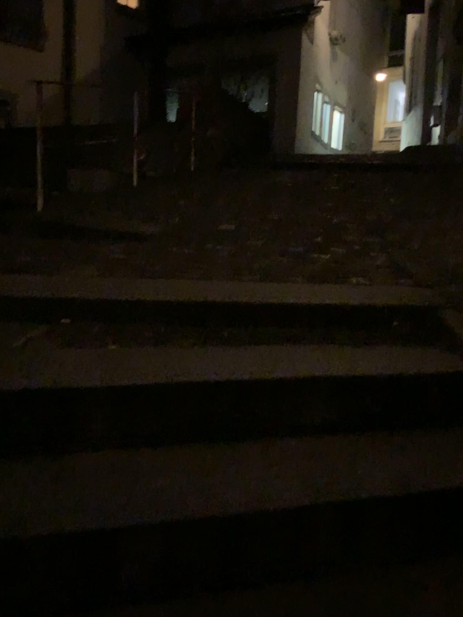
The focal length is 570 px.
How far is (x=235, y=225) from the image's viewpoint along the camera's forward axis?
339cm

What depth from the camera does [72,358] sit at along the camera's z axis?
1566 millimetres

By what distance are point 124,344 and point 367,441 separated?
739 millimetres

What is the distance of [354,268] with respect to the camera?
8.55 ft

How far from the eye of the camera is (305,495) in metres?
1.29

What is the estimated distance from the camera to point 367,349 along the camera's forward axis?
71.3 inches

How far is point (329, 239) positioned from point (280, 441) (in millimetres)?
1855

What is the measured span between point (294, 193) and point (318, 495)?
348 cm

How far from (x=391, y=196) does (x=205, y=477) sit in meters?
3.54

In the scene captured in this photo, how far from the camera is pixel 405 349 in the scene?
183 cm

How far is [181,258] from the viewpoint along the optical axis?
105 inches

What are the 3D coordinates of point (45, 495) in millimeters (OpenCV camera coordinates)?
(-380, 383, 1178)

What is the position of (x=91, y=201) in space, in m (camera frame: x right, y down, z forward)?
(-0.99, -0.76, 4.04)

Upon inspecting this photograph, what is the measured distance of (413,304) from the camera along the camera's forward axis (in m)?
2.18

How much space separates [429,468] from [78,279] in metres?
1.46

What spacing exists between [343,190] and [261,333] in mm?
3083

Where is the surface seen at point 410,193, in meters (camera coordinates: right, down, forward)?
(1.40, -0.90, 4.46)

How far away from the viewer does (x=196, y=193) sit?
14.4 feet
